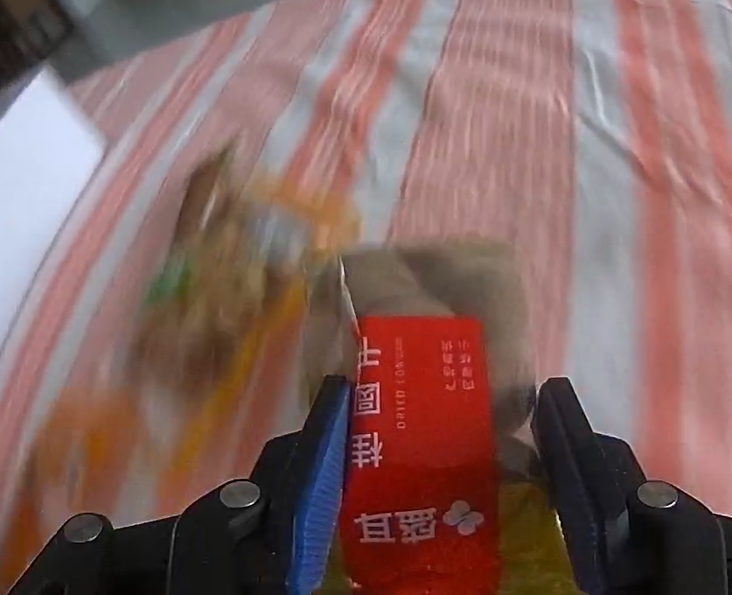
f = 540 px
<question>Depth-wise, which is further back, the spot at (430, 190) or the spot at (556, 441)?</question>
<answer>the spot at (430, 190)</answer>
<question>Estimate how far from the lens the spot at (533, 569) is.</question>
<answer>around 93 mm</answer>
<question>Say the depth of the spot at (645, 437).</question>
<answer>around 147 mm</answer>
<question>Which is further off, the spot at (270, 322) or the spot at (534, 561)?</question>
<answer>the spot at (270, 322)</answer>
<question>Could you estimate how far the spot at (524, 504) is from the camera?</question>
<answer>around 100 mm</answer>
